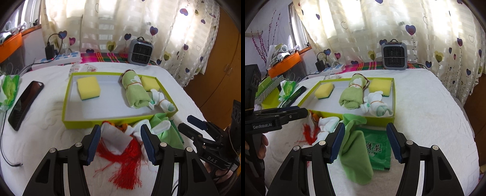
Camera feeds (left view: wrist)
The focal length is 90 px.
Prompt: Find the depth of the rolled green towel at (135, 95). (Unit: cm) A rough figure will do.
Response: 21cm

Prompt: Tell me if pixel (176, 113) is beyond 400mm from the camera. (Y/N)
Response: N

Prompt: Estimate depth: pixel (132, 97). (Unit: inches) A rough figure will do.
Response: 8in

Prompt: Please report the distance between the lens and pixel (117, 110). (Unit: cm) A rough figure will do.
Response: 22cm

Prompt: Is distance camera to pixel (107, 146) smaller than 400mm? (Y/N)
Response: Y

